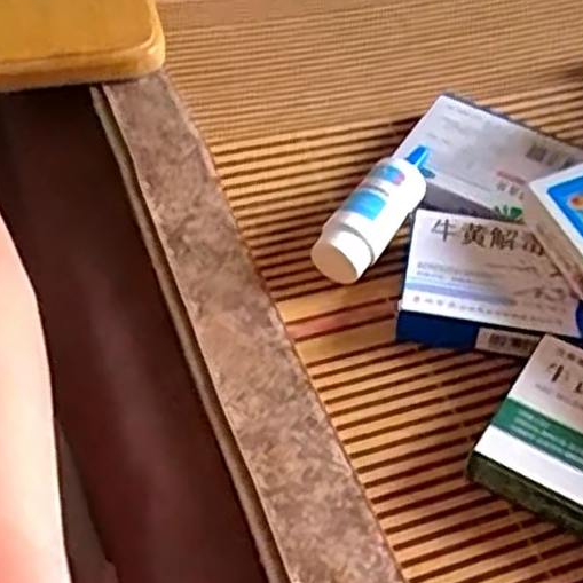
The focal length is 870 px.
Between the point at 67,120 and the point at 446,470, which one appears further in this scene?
the point at 67,120

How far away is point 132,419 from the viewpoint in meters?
0.426

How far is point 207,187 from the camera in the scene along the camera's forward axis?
0.505 metres

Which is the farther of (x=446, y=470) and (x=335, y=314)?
(x=335, y=314)

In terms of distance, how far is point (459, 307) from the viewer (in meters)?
0.427

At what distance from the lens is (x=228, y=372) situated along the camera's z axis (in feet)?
1.399

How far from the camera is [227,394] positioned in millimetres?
418

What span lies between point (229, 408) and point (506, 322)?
14.2 cm

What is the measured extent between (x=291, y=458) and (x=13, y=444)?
0.128 m

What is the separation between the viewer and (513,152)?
506 mm

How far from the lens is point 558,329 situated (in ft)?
1.395

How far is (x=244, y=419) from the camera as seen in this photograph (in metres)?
0.407

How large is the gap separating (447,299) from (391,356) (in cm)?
4.0

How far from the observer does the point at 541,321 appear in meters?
0.426

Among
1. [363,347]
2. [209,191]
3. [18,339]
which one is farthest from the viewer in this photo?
[209,191]

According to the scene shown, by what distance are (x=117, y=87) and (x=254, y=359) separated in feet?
0.726

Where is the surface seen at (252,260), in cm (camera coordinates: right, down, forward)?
(-2.1, -1.7, 47.4)

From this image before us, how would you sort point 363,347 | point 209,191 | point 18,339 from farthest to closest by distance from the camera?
point 209,191 → point 363,347 → point 18,339

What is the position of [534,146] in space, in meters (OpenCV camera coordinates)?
(0.144, -0.086, 0.514)

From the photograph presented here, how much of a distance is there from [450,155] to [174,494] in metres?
0.256

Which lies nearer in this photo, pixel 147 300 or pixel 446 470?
pixel 446 470

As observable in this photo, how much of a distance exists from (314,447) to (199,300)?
106 mm

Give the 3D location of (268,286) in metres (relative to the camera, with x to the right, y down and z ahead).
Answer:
(-0.012, -0.002, 0.466)
